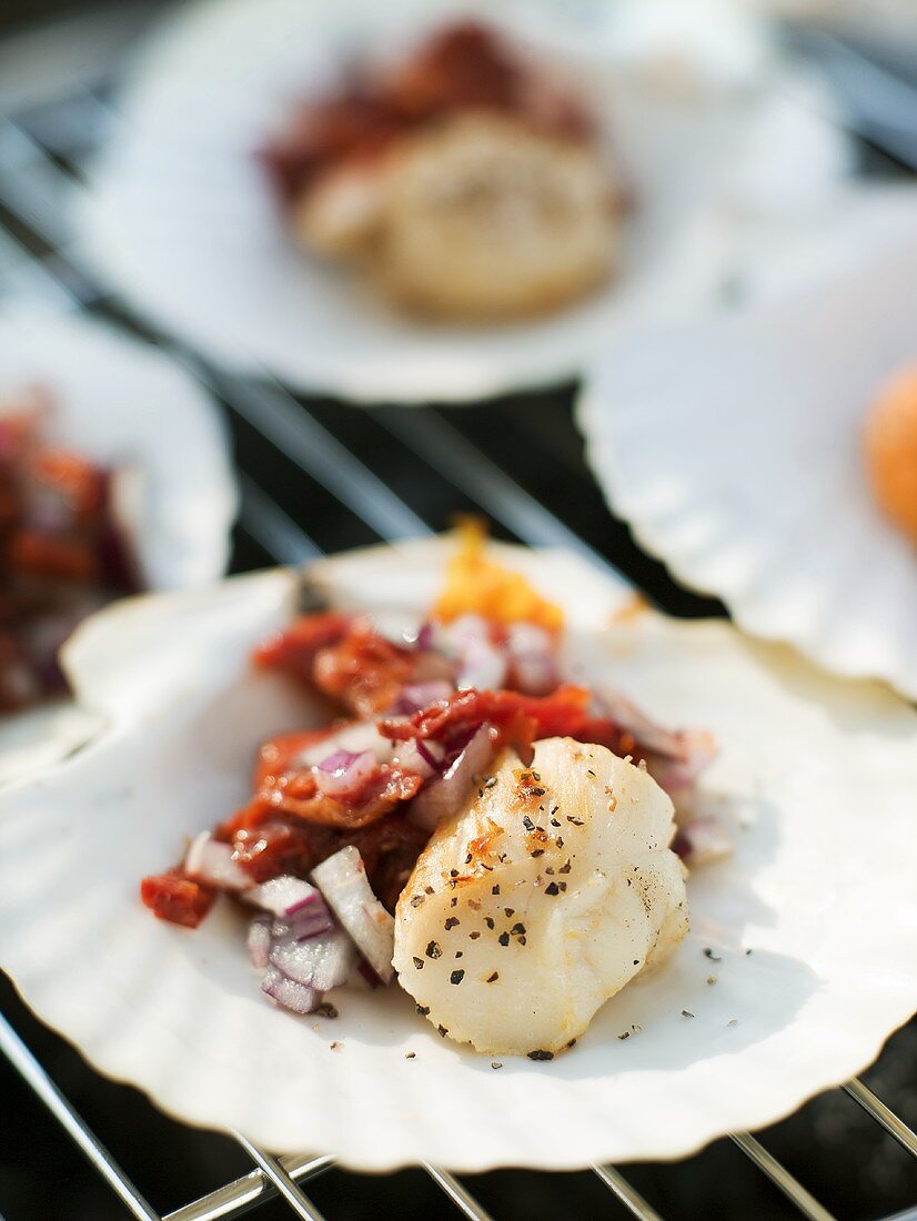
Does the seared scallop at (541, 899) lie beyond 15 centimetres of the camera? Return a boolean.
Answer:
true
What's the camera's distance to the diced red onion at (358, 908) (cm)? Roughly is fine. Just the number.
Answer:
24
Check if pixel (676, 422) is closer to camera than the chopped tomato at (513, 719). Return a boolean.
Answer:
false
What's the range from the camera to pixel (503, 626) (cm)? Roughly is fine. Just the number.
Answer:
27
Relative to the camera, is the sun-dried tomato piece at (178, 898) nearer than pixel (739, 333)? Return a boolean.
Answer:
true
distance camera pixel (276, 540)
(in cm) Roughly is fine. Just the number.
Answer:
35
